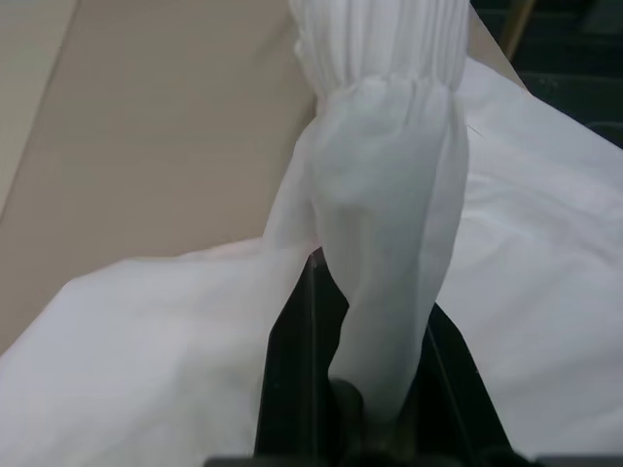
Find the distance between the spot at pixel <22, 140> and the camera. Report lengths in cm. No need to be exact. 29 cm
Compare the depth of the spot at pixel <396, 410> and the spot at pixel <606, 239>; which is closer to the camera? the spot at pixel <396, 410>
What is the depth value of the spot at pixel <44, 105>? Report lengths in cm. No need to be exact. 31 cm
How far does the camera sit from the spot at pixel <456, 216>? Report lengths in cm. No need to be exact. 7 cm
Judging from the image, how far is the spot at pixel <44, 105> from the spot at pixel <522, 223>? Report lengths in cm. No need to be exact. 36 cm
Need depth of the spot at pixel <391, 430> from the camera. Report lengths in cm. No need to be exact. 6 cm
